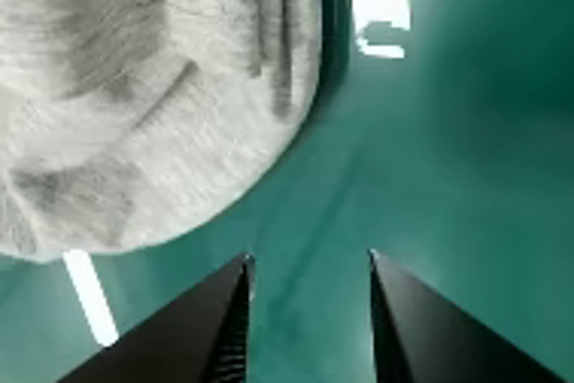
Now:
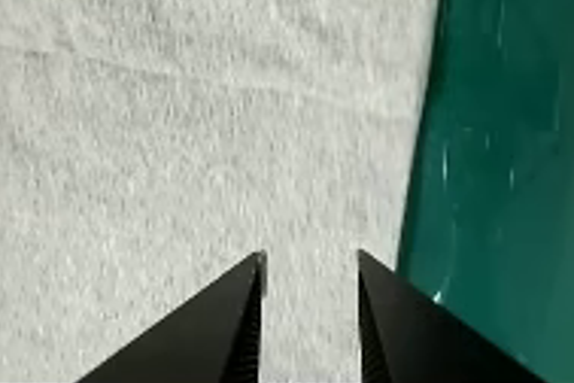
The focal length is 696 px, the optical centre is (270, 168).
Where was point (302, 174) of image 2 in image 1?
out of view
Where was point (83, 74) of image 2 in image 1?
out of view
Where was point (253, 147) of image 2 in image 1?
out of view
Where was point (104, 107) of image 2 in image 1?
out of view
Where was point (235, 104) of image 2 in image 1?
out of view
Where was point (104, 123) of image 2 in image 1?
out of view
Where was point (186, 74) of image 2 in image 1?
out of view
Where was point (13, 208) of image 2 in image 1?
out of view
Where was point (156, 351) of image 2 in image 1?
on the gripper
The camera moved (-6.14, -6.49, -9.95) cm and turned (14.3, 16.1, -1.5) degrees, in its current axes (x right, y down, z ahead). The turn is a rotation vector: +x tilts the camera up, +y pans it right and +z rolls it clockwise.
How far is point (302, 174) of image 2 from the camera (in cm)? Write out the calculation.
In image 1: out of view, so can't triangulate
Depth by eye ~ 23.7 cm
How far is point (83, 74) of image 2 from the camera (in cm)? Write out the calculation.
In image 1: out of view, so can't triangulate
Depth by eye ~ 24.0 cm
